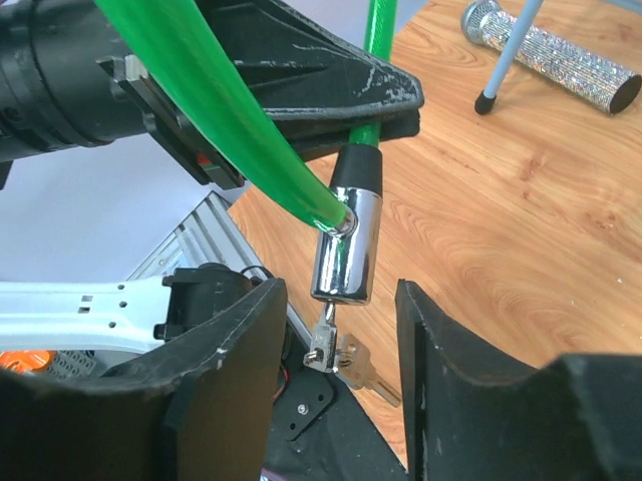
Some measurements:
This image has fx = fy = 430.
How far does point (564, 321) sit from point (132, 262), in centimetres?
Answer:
About 62.3 cm.
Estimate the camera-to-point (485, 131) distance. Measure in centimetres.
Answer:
About 46.7 cm.
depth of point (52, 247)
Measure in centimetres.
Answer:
About 62.6 cm.
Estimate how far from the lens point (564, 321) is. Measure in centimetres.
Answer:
About 34.1 cm.
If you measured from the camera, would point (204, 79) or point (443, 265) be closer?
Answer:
Point (204, 79).
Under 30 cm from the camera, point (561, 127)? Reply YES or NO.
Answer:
NO.
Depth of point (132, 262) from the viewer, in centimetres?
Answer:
About 71.1 cm.
